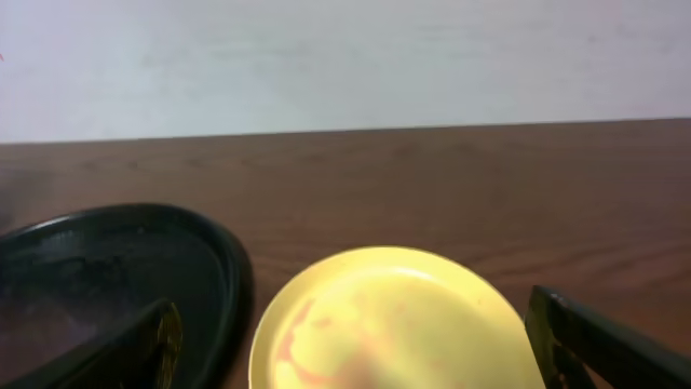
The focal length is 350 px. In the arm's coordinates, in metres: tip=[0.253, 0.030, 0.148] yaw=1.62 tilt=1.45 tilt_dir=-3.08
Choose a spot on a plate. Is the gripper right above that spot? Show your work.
Plate: pixel (377, 362)
Spot straight below the gripper: below the image
Offset right in the image ≈ 0.011 m
Offset up in the image ≈ 0.083 m
Image right, in the arm's axes = (cos(yaw), sin(yaw)) = (cos(1.62), sin(1.62)) = (-0.049, 0.999)
Image up, in the arm's axes = (-sin(yaw), cos(yaw)) = (-0.999, -0.049)
Move = offset right × image right + offset up × image up = 0.011 × (-0.049, 0.999) + 0.083 × (-0.999, -0.049) = (-0.083, 0.007) m
Goal = tip + move = (0.253, 0.030) + (-0.083, 0.007) = (0.170, 0.037) m
Distance to move = √((-0.083)² + 0.007²) = 0.083 m
Lined up (within 0.02 m)? 0.083 ≥ 0.02, so no
